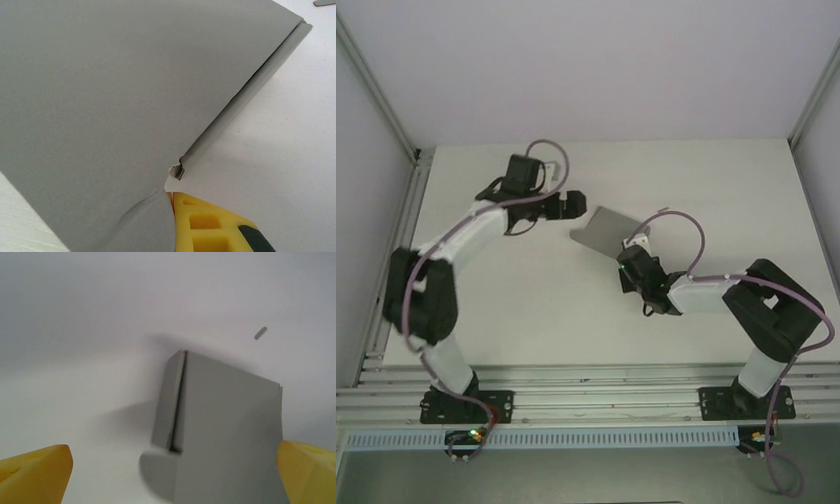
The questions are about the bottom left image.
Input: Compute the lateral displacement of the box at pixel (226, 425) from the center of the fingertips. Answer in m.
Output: right by 0.055
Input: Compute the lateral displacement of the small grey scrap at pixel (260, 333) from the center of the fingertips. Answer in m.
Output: right by 0.152
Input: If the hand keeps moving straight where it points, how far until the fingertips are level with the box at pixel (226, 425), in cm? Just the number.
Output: 9.2
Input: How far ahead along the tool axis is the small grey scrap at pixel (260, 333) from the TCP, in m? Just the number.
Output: 0.276
